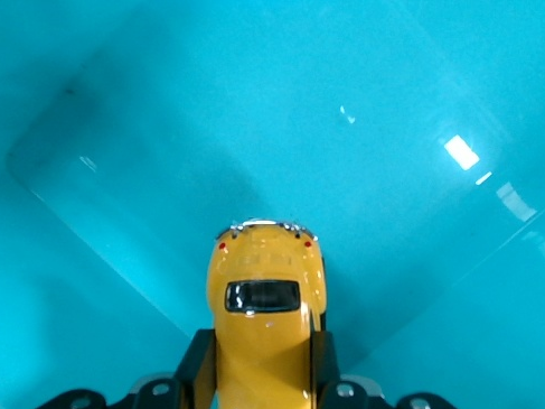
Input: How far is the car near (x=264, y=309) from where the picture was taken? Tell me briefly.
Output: Around 148 mm.
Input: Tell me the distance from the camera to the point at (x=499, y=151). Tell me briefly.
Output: It's 214 mm away.
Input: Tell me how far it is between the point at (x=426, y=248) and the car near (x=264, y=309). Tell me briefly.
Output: Roughly 117 mm.
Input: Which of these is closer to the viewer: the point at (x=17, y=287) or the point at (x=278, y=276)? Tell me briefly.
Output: The point at (x=278, y=276) sits closer.
